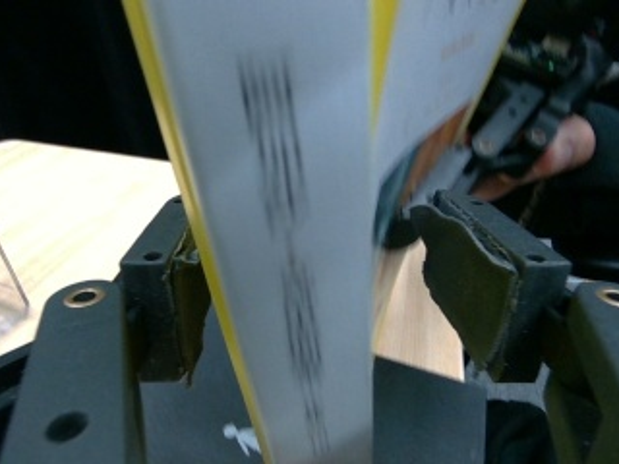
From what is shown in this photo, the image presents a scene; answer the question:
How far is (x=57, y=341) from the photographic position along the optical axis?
6.2 cm

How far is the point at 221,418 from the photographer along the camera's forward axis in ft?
0.686

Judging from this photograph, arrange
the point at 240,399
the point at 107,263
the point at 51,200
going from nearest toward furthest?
the point at 240,399 < the point at 107,263 < the point at 51,200

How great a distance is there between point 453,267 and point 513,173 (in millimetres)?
93

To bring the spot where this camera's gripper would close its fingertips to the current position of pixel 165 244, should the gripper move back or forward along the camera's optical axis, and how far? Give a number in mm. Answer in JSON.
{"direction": "back", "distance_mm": 31}

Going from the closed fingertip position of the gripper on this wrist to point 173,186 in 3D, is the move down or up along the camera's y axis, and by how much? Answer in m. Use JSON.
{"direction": "up", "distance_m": 0.054}

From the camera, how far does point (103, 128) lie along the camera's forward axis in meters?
1.333

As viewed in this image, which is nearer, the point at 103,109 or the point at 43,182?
the point at 43,182

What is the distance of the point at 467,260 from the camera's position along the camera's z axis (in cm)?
8.9

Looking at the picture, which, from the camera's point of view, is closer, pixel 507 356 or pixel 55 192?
pixel 507 356

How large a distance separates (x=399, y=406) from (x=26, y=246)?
35.4 cm

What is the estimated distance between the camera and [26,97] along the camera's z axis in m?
1.296

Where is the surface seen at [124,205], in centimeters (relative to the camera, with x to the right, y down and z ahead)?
(-19.6, -2.8, 43.8)

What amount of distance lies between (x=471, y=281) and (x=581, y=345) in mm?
25

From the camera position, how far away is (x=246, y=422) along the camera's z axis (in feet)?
0.684

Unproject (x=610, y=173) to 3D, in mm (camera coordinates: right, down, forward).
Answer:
(201, -39, 286)

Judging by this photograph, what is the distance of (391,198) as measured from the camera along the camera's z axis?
0.422 feet

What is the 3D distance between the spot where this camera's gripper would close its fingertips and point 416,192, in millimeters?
46

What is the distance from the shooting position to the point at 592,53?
185 millimetres

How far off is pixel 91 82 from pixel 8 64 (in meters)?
0.251

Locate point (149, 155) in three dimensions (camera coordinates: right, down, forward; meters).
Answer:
(-0.523, -0.250, 1.353)

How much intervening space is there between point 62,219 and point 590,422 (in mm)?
455

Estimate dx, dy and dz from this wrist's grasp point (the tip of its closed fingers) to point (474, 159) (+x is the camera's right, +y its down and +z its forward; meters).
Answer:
(0.058, -0.030, 0.052)

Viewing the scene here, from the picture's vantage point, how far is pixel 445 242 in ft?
0.317

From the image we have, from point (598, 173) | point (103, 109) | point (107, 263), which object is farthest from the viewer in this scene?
point (103, 109)

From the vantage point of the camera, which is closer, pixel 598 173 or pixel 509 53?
pixel 509 53

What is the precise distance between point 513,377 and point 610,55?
178mm
